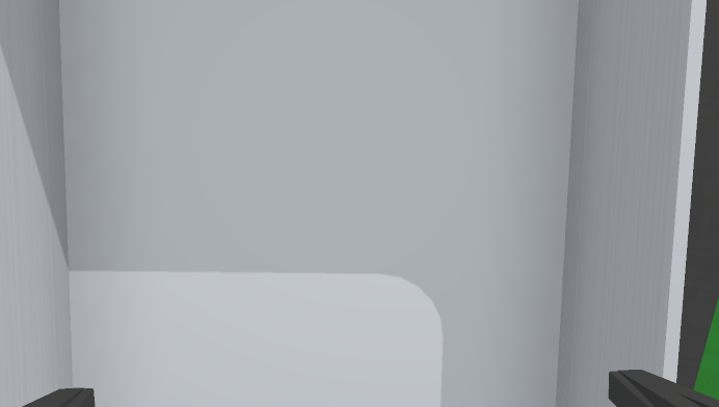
1. depth of the bin @ (308, 197)
~254 millimetres
2. What's the camera depth reading for the point at (711, 360)?
~274 millimetres
3. What depth does the camera see the point at (514, 114) at?
~254 millimetres
4. I'd like the distance from the camera to the point at (343, 71).
~249 millimetres
5. Along the viewing direction, how far away is the point at (129, 254)?
~254 millimetres
6. Could you estimate how far the point at (242, 358) is from the camera?
~260 millimetres
7. At what distance from the camera does the point at (449, 187) appear?
~256 millimetres
